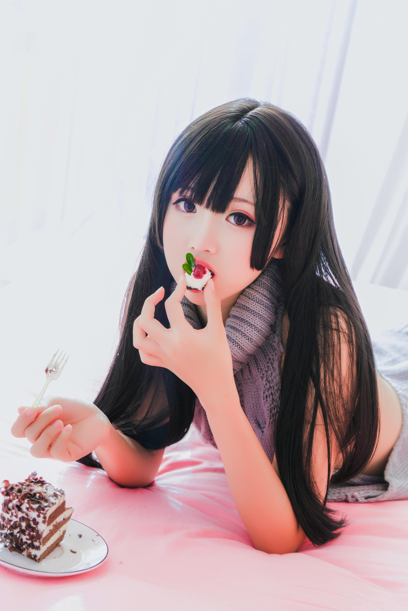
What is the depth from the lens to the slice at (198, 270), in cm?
141.5
